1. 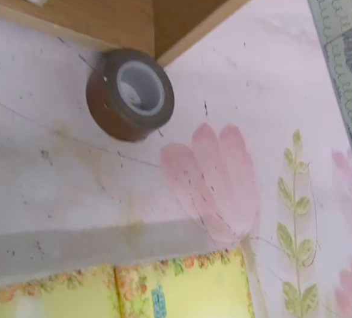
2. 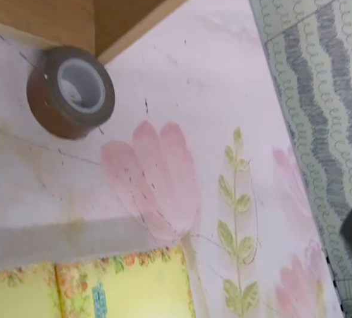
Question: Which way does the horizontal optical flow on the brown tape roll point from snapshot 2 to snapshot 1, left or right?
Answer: Right

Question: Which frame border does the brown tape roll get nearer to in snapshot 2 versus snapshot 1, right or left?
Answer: Left

